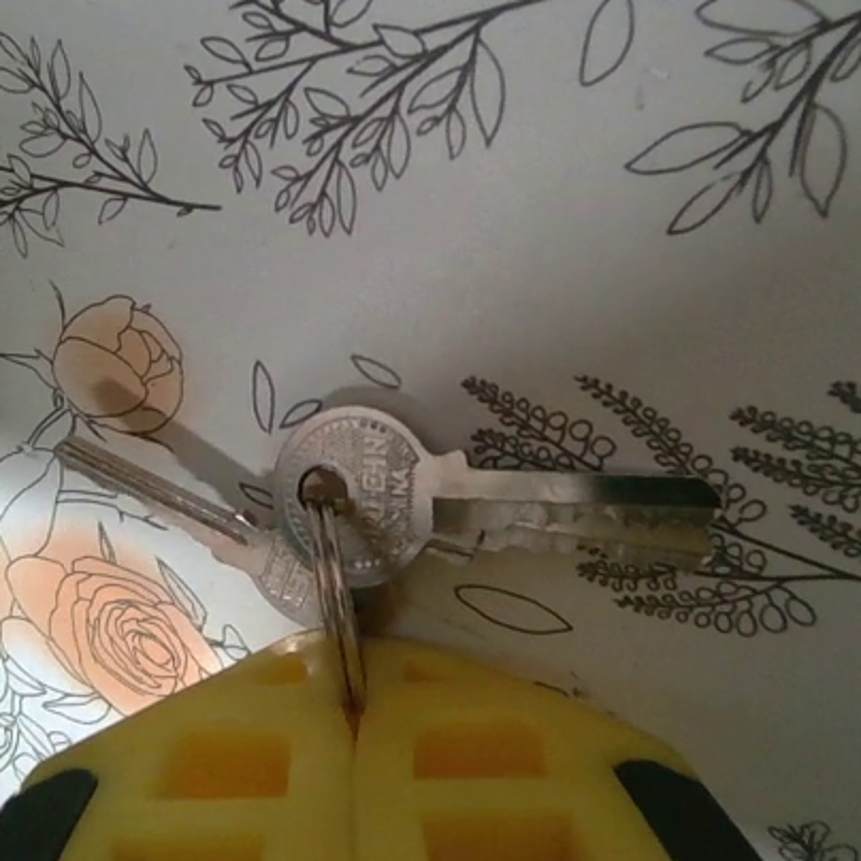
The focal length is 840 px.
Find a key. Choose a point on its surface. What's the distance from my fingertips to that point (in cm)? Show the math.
Where the fingertips would meet: pixel (353, 668), depth ≈ 9.3 cm
Key: pixel (418, 499), depth ≈ 8.1 cm
Ahead = object depth - fingertip depth = 8.1 - 9.3 = -1.2 cm
Right of the fingertips ≈ 0.6 cm
Down from the fingertips ≈ -2.1 cm
Total distance = √(ahead² + right² + down²) = √((-1.2)² + 0.6² + (-2.1)²) = 2.5 cm
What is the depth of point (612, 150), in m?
0.063
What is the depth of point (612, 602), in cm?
7.6
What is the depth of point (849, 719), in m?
0.070
